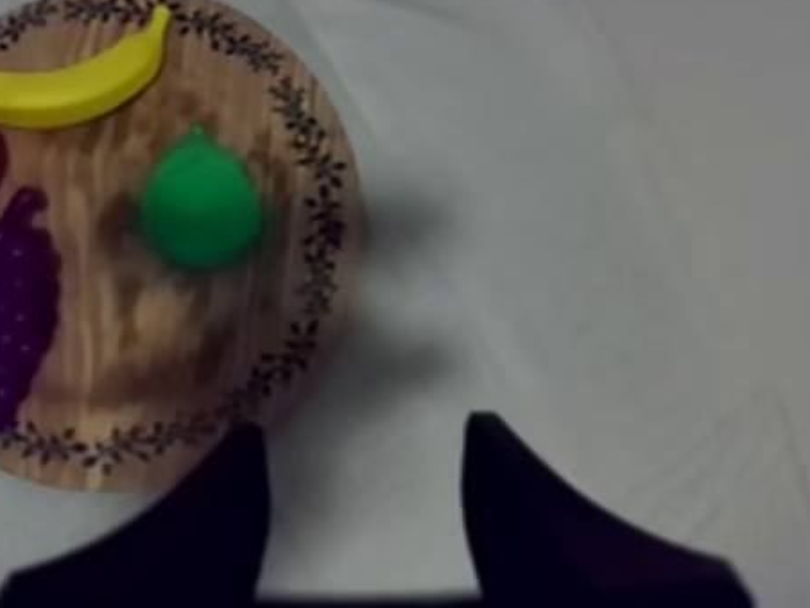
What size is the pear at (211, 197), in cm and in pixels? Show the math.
True size ≈ 6.3 cm
Endpoints: (158, 251), (244, 165)
Apparent size = √((244 - 158)² + (251 - 165)²) = 122 px
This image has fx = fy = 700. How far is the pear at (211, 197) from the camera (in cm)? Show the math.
Distance = focal length × true size / apparent size = 700 × 6.3 / 122 = 36.1 cm
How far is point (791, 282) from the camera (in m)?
0.48
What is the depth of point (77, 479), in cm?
34.3
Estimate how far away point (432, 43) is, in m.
0.44
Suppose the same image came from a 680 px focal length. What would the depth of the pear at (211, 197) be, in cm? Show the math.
Distance = focal length × true size / apparent size = 680 × 6.3 / 122 = 35.1 cm
